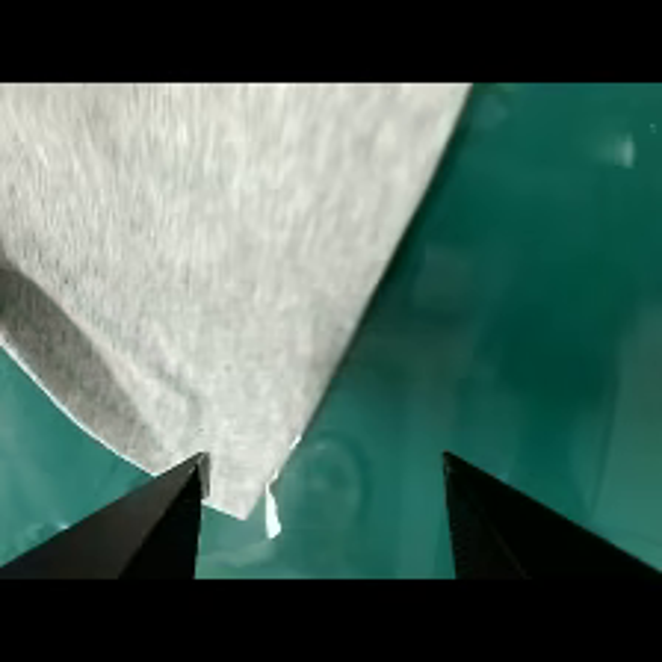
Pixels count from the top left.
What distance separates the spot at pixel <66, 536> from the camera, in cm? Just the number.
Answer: 12.0
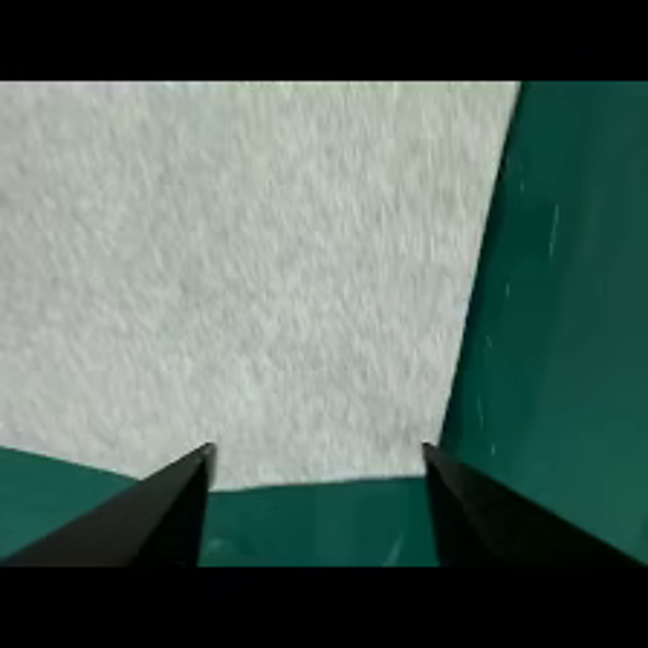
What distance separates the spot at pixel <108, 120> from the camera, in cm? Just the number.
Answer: 27.4
